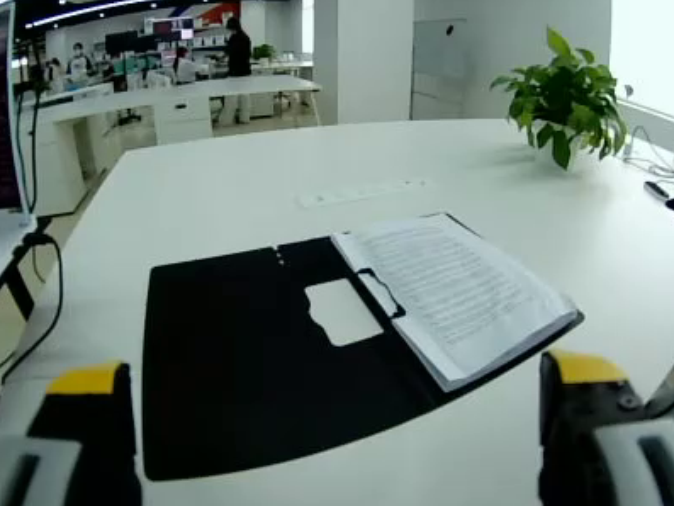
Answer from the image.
Comparing how far the folder seen at 280,354 and the surface at 435,494 are from the camera, the farther is the folder seen at 280,354.
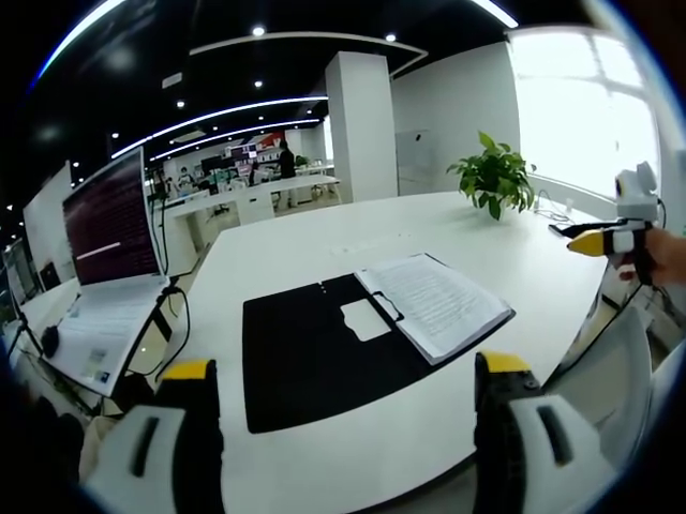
Comparing how far the folder seen at 311,347 and the surface at 269,406 are from the camera, the farther is the folder seen at 311,347.
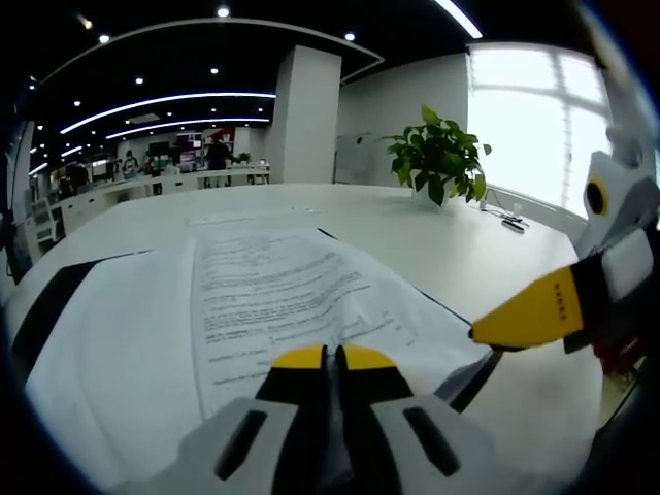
Comparing how far the printed page seen at 270,278 and the surface at 164,126 are from the camera, the farther is the surface at 164,126.
